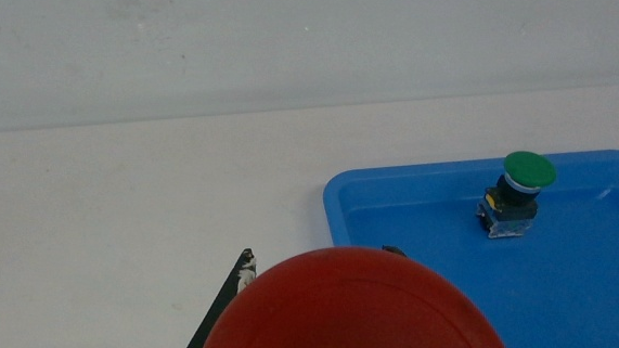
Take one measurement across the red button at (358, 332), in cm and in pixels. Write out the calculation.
True span ~ 4.5 cm
Endpoints: (210, 332), (495, 332)
Apparent span = 495 - 210 = 285 px
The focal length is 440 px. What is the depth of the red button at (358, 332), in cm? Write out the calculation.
Depth = focal length * true span / apparent span = 440 * 4.5 / 285 = 6.9 cm
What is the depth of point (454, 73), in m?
0.56
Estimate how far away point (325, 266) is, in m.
0.07
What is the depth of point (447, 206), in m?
0.41
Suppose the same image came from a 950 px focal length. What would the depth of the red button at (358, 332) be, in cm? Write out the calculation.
Depth = focal length * true span / apparent span = 950 * 4.5 / 285 = 15.0 cm
